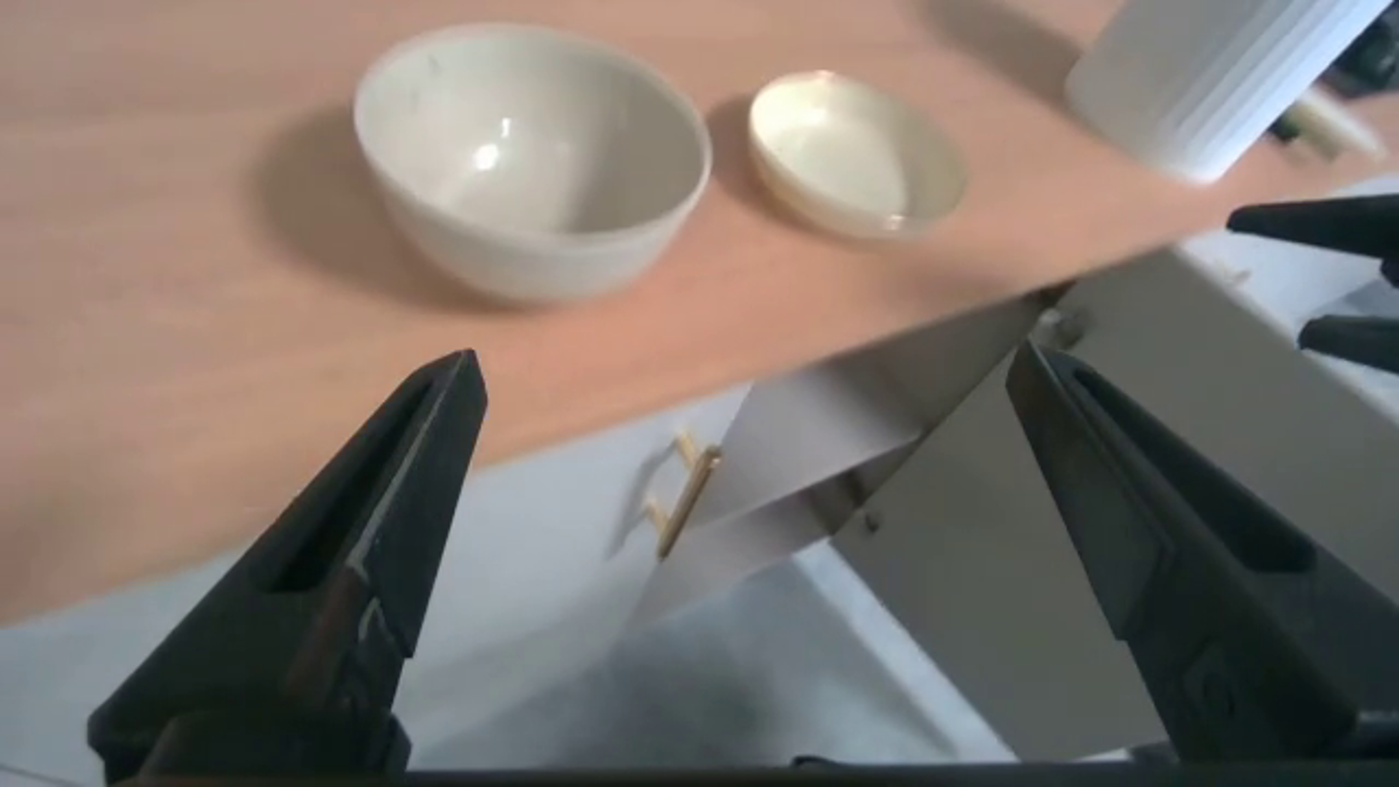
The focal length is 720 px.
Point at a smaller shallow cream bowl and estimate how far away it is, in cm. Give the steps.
Location: (857, 162)
Edge pixels: (751, 109), (950, 209)
Apparent size = √((950 − 751)² + (209 − 109)²) = 223 px
True size ≈ 13.9 cm
Distance from the camera = focal length × true size ÷ apparent size = 720 × 13.9 ÷ 223 = 44.9 cm
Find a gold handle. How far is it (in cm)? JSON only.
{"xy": [702, 460], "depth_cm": 45.7}
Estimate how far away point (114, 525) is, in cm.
24.4
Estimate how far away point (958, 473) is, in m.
0.830
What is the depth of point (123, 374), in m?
0.270
